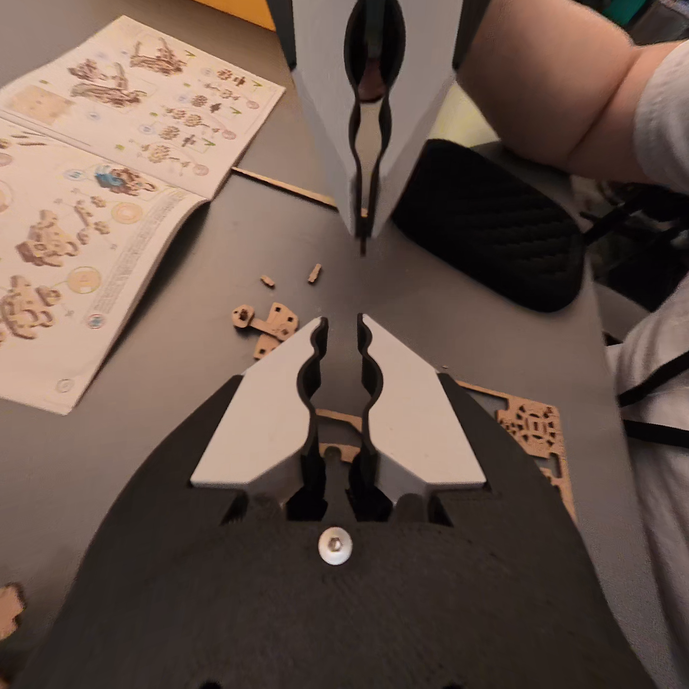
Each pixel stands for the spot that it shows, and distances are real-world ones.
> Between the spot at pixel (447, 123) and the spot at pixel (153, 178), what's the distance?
approximately 29.3 cm
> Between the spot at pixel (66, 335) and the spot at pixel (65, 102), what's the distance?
approximately 17.4 cm
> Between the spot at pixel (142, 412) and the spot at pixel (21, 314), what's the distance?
approximately 7.5 cm
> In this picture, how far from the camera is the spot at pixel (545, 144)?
approximately 28.3 cm
